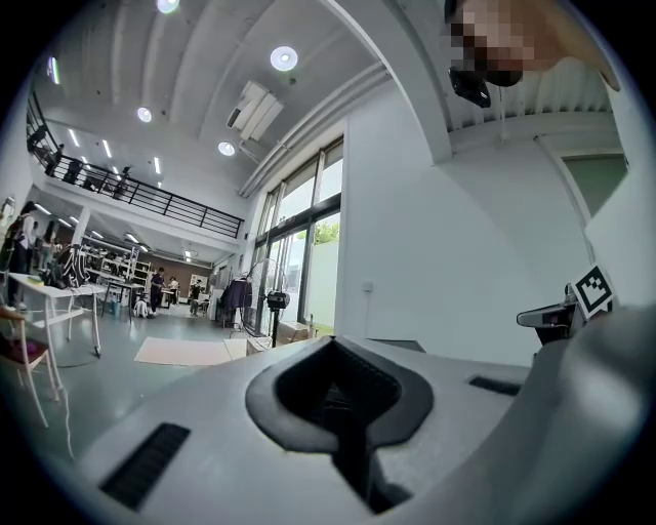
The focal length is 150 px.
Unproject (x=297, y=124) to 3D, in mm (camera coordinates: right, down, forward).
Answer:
(-727, -3155, 2895)

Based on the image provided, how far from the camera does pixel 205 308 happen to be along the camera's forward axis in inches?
194.36

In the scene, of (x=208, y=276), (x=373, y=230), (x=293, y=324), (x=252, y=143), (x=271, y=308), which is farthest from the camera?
(x=208, y=276)

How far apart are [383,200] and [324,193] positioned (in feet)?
5.32

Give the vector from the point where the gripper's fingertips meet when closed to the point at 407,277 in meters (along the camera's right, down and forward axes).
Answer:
(0.651, 0.092, 1.110)

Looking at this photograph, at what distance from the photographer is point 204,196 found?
415.3cm

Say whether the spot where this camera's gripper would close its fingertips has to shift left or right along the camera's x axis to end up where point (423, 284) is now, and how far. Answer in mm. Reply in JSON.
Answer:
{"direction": "right", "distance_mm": 744}

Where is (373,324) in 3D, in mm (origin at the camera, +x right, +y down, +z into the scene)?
(404, 586, 1320)

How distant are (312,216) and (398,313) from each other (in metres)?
2.18

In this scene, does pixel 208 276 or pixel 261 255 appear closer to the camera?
pixel 261 255

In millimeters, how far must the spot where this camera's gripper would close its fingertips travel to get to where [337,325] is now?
1590

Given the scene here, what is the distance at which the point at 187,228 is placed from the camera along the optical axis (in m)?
3.75

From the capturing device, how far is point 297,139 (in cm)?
330.9

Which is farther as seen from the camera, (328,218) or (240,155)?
(240,155)

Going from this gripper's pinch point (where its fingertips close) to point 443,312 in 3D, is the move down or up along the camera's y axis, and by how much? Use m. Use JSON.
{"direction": "down", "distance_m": 0.333}

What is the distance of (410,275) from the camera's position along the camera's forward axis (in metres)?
1.21

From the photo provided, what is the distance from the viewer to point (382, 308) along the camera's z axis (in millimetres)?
1303

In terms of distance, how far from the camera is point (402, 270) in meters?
1.26

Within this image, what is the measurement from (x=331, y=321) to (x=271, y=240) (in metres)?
2.70

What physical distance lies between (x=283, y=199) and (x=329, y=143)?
1954mm

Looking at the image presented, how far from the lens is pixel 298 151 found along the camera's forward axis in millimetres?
3496

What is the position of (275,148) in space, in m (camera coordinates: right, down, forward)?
(-1.455, -3.033, 3.544)

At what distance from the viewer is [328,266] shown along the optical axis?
230.3 centimetres

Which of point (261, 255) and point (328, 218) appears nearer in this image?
point (328, 218)

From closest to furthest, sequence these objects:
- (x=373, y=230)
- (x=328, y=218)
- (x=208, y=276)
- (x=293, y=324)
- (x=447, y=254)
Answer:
(x=447, y=254) < (x=373, y=230) < (x=293, y=324) < (x=328, y=218) < (x=208, y=276)

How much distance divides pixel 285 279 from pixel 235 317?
2.44 meters

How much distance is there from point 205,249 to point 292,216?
13.515ft
